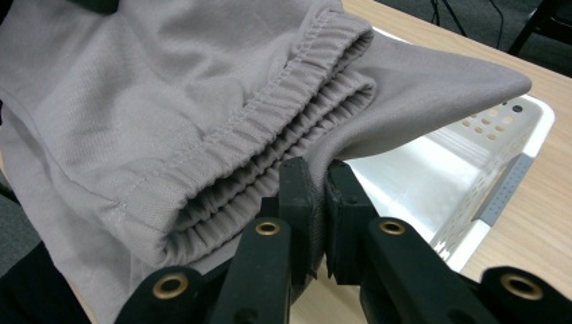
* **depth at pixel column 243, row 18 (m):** 0.167
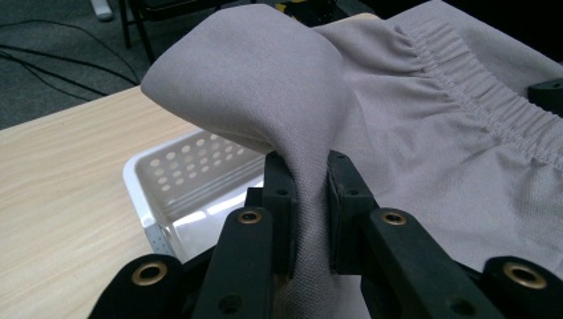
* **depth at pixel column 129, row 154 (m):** 0.335
